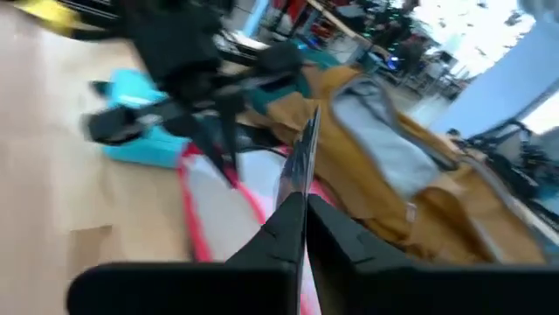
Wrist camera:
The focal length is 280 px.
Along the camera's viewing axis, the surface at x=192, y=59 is 8 inches out.
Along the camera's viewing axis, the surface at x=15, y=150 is 10 inches out.
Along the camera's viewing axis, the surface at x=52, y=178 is 10 inches out.
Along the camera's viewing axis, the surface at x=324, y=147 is 17 inches out.
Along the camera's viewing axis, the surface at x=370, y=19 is 134 inches out.
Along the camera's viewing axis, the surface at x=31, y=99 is 12 inches out.
